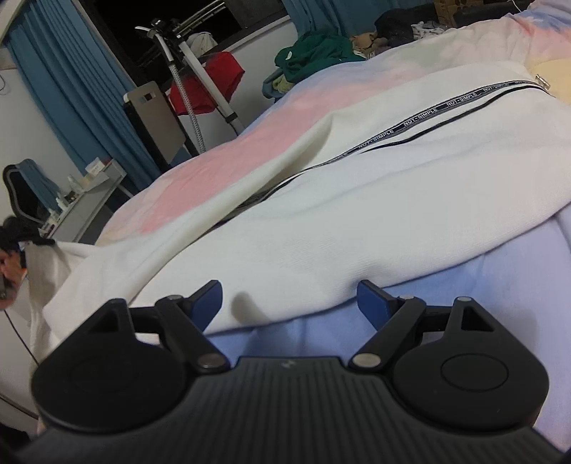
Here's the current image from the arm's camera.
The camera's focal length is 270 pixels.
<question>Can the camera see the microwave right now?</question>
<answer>No</answer>
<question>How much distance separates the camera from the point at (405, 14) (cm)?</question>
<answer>95.9 cm</answer>
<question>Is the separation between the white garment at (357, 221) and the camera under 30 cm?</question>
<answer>Yes</answer>
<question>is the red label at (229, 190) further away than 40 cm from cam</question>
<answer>Not visible</answer>
